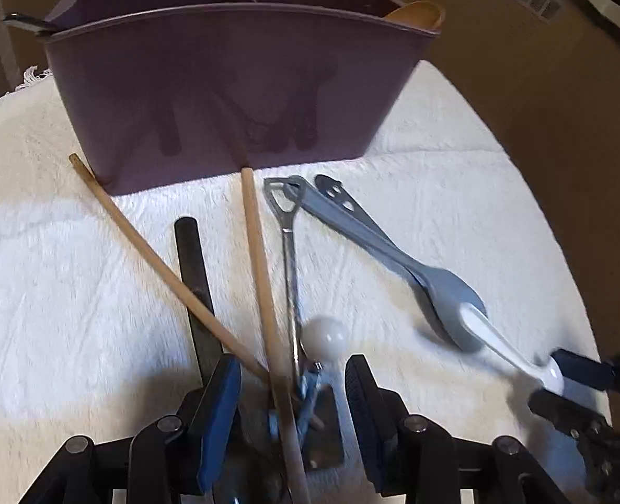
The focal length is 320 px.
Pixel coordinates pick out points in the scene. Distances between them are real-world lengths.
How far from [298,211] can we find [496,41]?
686 millimetres

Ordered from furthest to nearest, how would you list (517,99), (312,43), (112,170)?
(517,99) > (112,170) > (312,43)

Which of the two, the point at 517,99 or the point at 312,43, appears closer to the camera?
the point at 312,43

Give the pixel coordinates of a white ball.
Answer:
(323, 337)

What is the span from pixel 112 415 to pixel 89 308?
0.053 meters

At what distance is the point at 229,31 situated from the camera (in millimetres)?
100

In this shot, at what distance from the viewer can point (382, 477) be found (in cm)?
6.4

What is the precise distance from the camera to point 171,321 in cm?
13.7

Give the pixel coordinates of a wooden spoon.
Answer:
[416, 13]

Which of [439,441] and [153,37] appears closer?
[439,441]

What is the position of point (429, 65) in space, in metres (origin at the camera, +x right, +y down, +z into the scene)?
(0.152, -0.238, 0.339)

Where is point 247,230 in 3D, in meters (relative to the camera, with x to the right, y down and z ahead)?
(-0.033, -0.011, 0.167)

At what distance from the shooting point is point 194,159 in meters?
0.159

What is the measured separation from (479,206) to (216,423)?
0.784ft

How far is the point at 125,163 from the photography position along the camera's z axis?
0.458 feet

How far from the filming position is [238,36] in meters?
0.103

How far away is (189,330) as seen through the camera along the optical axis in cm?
13.7

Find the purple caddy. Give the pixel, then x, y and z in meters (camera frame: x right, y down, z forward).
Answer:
[217,81], at (-0.038, -0.074, 0.120)

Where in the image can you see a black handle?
[194, 264]

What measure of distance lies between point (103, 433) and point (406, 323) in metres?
0.163

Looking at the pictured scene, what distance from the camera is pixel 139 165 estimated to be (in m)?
0.146
